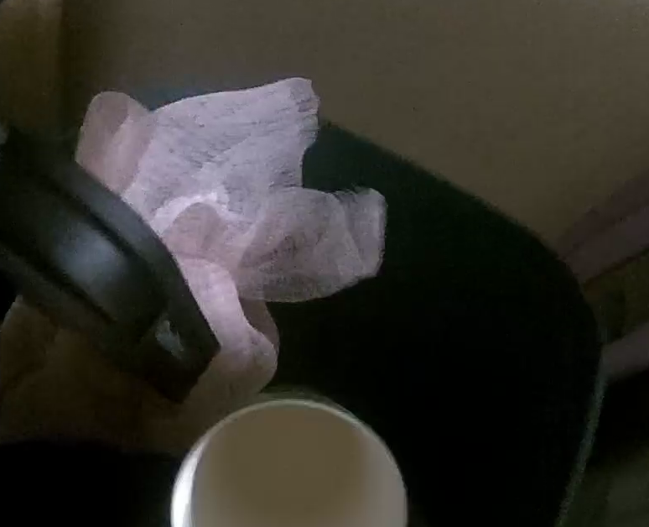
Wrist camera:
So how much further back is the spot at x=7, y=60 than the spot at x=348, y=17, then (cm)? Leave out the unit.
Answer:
8.3
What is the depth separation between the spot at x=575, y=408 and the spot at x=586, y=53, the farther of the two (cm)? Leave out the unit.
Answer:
23.5
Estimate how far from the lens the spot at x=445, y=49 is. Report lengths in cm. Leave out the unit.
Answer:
47.7
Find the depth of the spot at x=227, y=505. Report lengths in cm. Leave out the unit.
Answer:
10.6
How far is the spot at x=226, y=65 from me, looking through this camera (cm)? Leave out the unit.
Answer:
58.4
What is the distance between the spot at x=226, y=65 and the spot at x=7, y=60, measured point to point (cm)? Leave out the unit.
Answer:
24.2
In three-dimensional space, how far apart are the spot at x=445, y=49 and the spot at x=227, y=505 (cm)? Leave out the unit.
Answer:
44.4
